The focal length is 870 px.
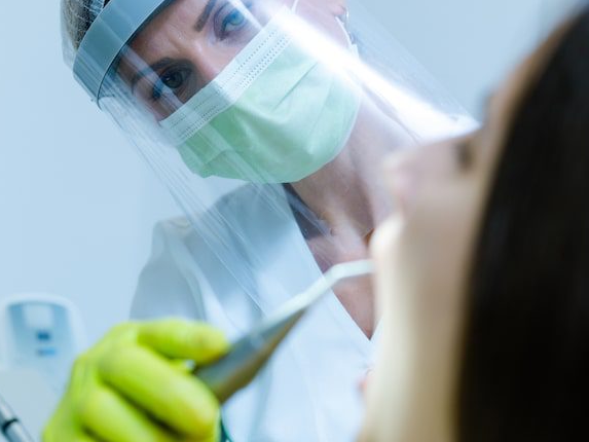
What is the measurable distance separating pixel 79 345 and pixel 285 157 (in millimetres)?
726

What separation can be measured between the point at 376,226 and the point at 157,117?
0.28 m

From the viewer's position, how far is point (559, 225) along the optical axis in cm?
43

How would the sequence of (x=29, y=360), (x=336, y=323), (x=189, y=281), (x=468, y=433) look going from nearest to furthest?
(x=468, y=433), (x=336, y=323), (x=189, y=281), (x=29, y=360)

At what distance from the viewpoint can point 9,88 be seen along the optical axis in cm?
150

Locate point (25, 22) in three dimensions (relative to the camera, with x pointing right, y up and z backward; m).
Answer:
(-0.45, 0.33, -1.48)

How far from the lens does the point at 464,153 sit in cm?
52

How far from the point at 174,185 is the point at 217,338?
0.33 m

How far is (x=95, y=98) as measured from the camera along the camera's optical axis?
1.00 m

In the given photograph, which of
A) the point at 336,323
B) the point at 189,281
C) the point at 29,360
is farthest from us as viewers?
the point at 29,360

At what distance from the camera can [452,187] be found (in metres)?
0.51

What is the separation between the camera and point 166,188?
101cm

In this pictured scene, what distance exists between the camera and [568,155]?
1.42 ft

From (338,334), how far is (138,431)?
22 centimetres

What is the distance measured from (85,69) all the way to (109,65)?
0.17ft

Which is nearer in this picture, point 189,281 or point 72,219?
point 189,281

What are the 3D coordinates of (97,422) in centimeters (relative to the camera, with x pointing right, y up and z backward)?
(-16, -16, -72)

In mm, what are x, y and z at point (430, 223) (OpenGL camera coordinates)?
(80, -2, -514)

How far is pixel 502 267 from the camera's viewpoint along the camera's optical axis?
1.46 feet

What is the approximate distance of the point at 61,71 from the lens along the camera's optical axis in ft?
4.95

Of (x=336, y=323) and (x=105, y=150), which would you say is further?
(x=105, y=150)

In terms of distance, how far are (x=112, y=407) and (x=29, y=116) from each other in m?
0.93

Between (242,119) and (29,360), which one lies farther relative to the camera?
(29,360)
